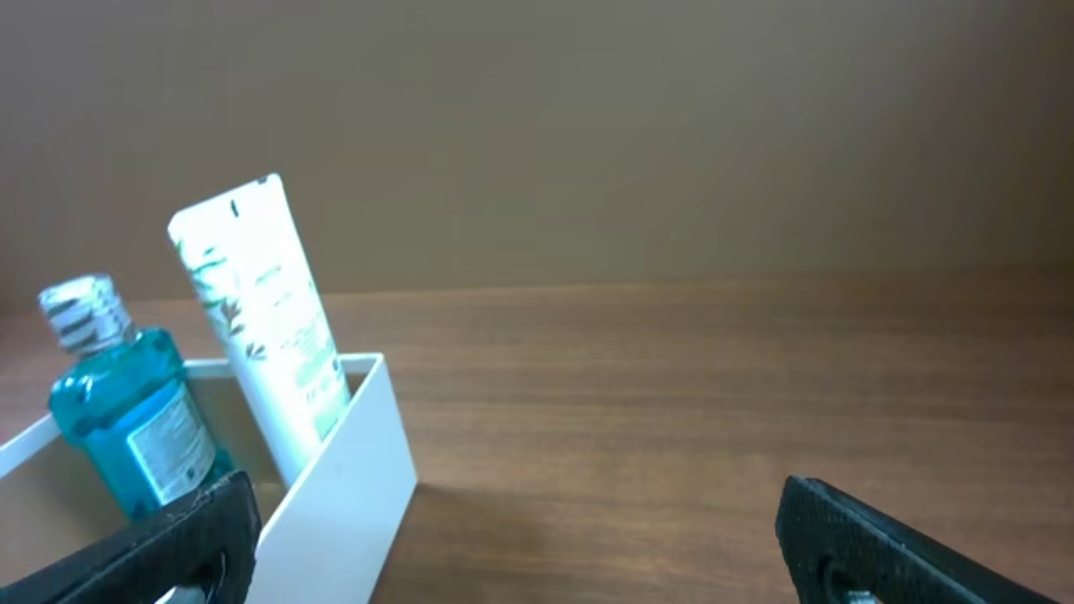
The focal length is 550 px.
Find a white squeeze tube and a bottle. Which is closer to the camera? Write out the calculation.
White squeeze tube: at (232, 234), depth ≈ 24.6 cm
Bottle: at (121, 401), depth ≈ 28.2 cm
Compare the depths: 24.6 < 28.2
Closer to the camera: white squeeze tube
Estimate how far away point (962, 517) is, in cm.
29.4
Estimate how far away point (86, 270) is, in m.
0.743
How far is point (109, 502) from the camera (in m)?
0.338
